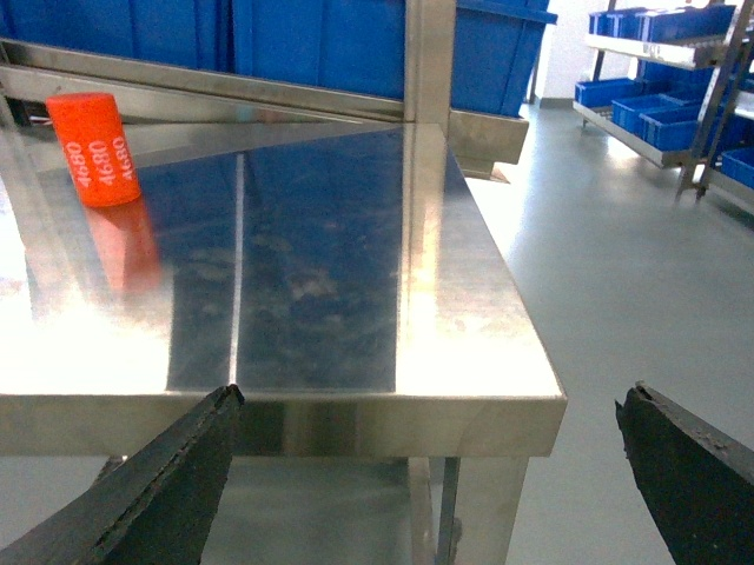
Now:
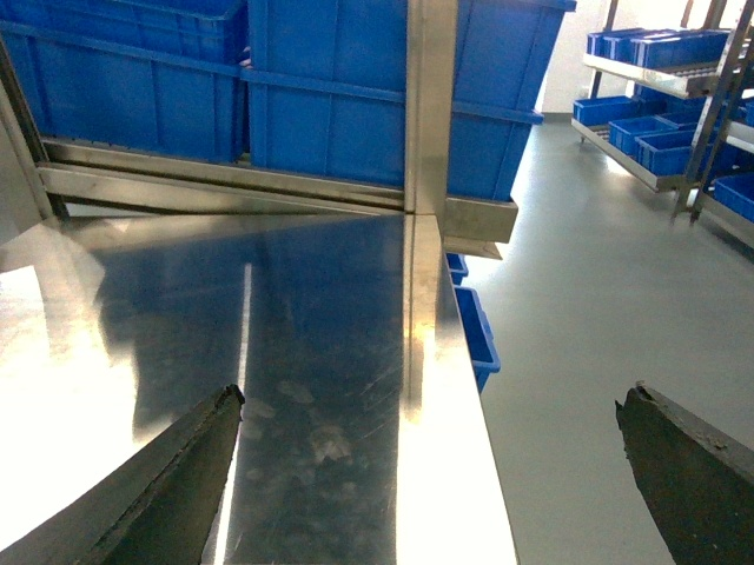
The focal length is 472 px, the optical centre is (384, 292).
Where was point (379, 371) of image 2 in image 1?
[375, 227]
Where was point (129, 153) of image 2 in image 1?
[98, 55]
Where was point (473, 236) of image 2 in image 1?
[479, 155]
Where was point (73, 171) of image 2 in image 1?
[36, 72]
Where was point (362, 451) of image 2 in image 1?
[352, 289]
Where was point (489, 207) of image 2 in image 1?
[497, 122]
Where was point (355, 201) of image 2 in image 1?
[349, 113]
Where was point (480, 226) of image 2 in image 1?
[487, 144]
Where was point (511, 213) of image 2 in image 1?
[522, 129]
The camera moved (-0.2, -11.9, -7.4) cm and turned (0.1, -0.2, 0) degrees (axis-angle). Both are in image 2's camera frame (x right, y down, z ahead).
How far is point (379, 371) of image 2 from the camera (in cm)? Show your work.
Same point in image 1: (375, 227)
Lens distortion: small
Without the rotation = (375, 227) rotated by (-0.1, 0.2, 0) degrees = (377, 228)
Parallax in y = 228 - 371 = -143 px
Pixels from centre = 228 - 292 = -64 px
Depth = (focal length * move down - pixels from centre * move ahead) / parallax = (472 * (-11.9) - (-64) * (-7.4)) / (-143) = (-5616.8 - 473.6) / (-143) = -6090.4 / (-143) = 42.6 cm
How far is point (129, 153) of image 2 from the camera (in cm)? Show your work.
Same point in image 1: (98, 55)
Lens distortion: small
Without the rotation = (98, 55) rotated by (-0.1, 0.2, 0) degrees = (100, 57)
Parallax in y = 57 - 153 = -96 px
Pixels from centre = 57 - 292 = -235 px
Depth = (focal length * move down - pixels from centre * move ahead) / parallax = (472 * (-11.9) - (-235) * (-7.4)) / (-96) = (-5616.8 - 1739) / (-96) = -7355.8 / (-96) = 76.6 cm
